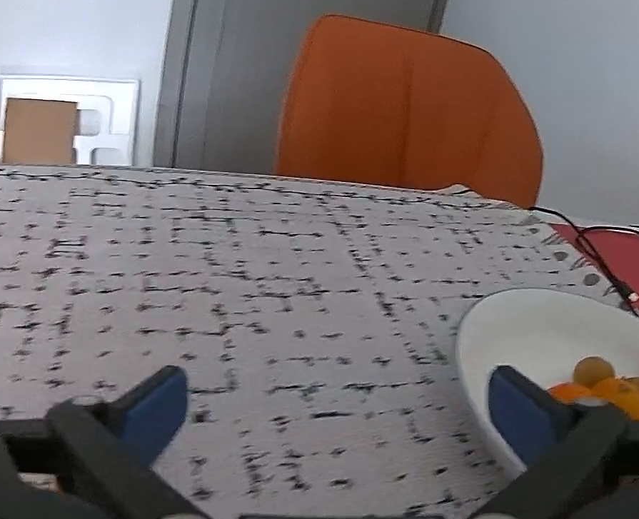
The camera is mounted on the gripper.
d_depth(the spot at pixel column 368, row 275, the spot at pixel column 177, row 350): 112 mm
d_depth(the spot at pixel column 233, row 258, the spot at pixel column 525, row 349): 55 mm
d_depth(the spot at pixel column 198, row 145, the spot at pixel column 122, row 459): 1617 mm
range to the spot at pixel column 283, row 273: 366 mm
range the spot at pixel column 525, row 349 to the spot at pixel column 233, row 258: 205 mm
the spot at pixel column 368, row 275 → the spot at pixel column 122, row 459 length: 316 mm
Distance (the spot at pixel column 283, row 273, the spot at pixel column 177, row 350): 113 mm
